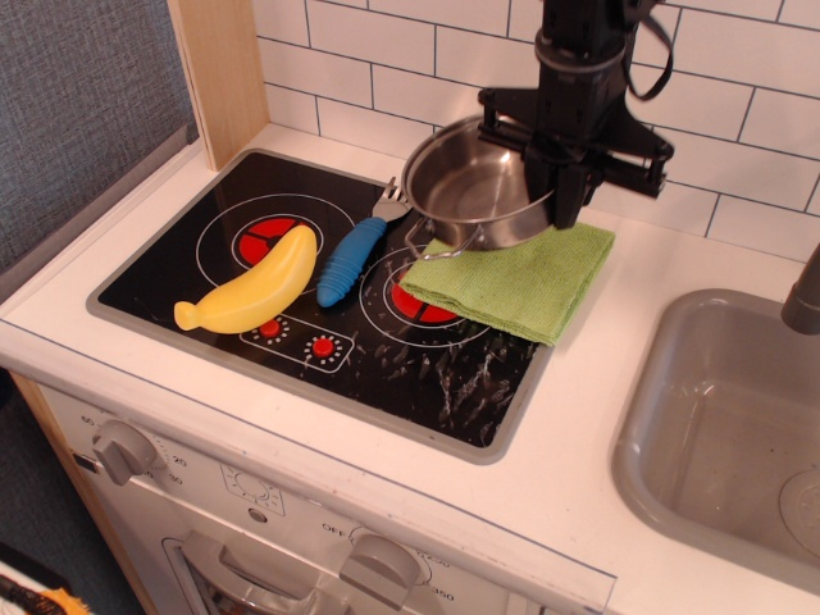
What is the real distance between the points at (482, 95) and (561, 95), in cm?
5.2
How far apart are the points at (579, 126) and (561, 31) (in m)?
0.049
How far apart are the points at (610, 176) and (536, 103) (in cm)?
5.3
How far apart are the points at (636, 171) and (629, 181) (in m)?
0.006
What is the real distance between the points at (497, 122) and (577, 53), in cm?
8.0
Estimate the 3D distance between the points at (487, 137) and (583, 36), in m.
0.097
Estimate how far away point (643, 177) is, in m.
0.384
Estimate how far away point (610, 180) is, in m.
0.395
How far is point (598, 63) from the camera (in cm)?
34.0
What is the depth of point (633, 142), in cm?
37.3
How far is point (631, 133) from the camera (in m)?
0.377
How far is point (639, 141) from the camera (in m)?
0.373
